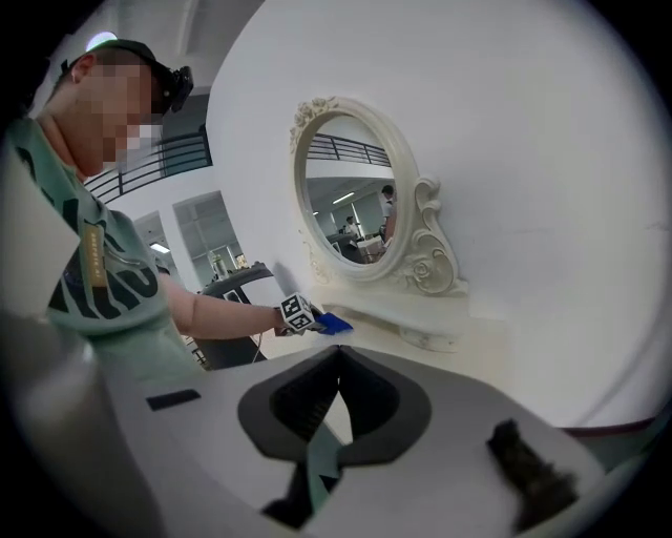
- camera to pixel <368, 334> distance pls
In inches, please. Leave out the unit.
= 21
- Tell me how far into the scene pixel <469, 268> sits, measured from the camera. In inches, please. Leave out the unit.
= 14
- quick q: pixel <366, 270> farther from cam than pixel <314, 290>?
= no
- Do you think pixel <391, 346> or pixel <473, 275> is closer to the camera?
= pixel <473, 275>
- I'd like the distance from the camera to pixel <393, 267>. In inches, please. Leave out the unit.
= 19
